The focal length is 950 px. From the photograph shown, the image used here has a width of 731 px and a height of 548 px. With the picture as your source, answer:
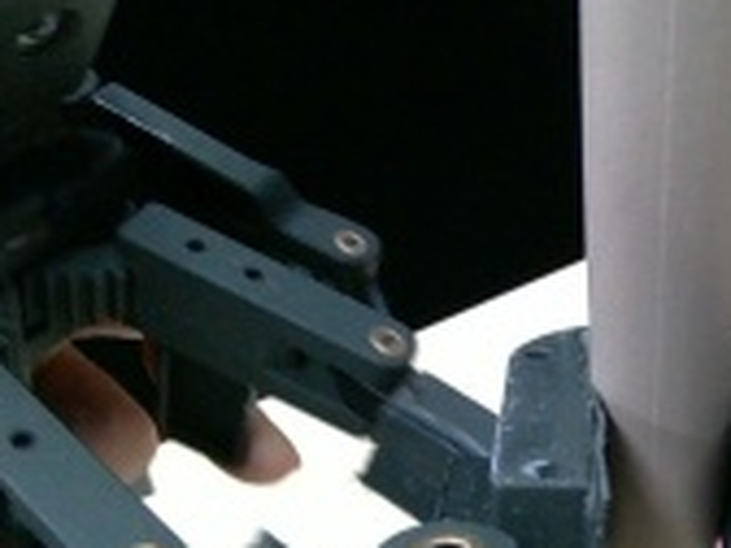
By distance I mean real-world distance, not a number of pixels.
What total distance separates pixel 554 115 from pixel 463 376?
28.93 inches

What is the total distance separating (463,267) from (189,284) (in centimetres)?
103.4

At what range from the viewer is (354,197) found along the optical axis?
3.636ft

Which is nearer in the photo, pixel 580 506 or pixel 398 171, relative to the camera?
pixel 580 506

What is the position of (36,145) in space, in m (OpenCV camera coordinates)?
(-0.050, -0.020, 0.164)

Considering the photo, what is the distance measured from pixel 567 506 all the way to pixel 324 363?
0.300ft

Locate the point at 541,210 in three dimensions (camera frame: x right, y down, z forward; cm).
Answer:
(22.4, -8.0, 118.7)

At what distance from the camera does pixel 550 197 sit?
1182mm

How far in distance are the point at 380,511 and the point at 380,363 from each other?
27.7 cm

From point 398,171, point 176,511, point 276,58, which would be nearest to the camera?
point 176,511

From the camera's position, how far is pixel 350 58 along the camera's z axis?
1.046 meters

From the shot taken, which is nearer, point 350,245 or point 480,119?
point 350,245

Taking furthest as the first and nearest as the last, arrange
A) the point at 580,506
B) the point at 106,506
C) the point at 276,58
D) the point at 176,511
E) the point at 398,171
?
the point at 398,171, the point at 276,58, the point at 176,511, the point at 106,506, the point at 580,506

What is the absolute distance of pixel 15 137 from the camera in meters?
0.160

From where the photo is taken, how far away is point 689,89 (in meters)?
0.065

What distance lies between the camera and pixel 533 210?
1182 mm

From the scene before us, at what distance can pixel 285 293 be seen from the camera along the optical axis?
160mm

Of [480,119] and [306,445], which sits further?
[480,119]

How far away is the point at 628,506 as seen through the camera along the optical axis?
86 mm

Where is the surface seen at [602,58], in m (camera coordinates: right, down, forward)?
(0.017, -0.016, 0.069)

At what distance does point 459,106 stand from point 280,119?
203mm

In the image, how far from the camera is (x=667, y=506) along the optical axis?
84 millimetres

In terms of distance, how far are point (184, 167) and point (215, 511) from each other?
307 mm
